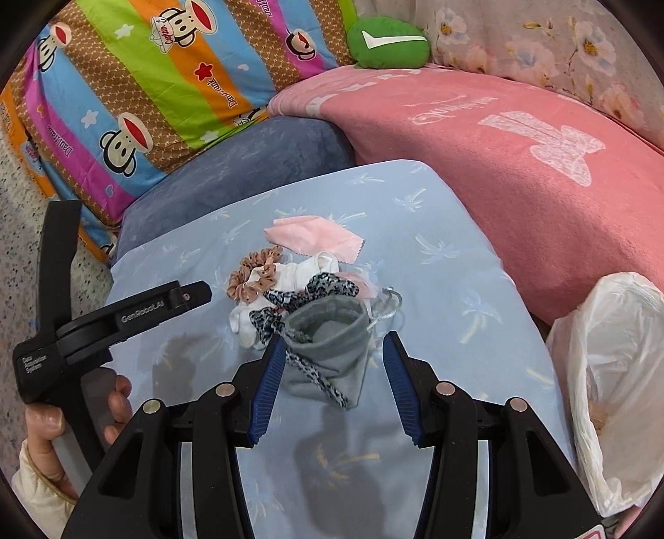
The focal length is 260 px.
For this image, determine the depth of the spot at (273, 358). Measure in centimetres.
10 centimetres
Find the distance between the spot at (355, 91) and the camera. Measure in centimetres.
57 centimetres
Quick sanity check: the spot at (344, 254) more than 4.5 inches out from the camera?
Yes
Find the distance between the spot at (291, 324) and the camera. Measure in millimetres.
181 millimetres
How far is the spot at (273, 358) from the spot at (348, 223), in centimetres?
23 centimetres
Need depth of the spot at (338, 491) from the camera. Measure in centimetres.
14 centimetres
